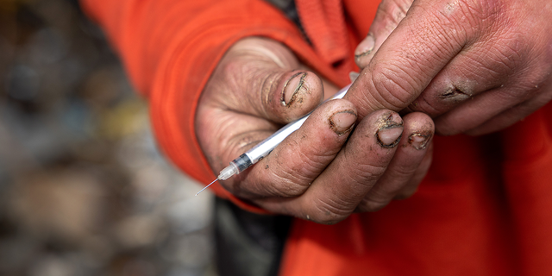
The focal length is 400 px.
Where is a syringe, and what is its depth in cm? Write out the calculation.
Position in the image: (265, 147)
Endpoints: (196, 195), (349, 86)
Size in the image = √((349 - 196)² + (195 - 86)²) = 188 px
True size ≈ 8.1 cm
Distance = focal length · true size / size in the image = 400 · 8.1 / 188 = 17.2 cm
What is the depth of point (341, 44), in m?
0.207
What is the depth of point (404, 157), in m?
0.160
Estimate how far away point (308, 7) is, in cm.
20.7
